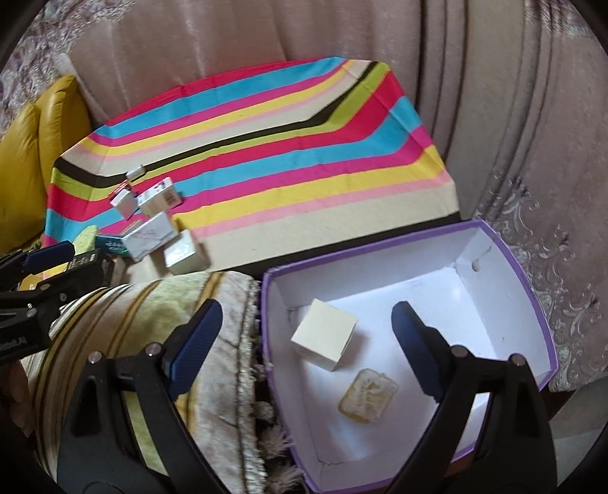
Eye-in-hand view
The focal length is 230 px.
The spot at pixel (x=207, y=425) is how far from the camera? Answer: 9.9 centimetres.
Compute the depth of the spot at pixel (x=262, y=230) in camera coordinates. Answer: 29.1 centimetres.
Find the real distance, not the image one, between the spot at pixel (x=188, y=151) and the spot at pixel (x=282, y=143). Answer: 24.2 centimetres.
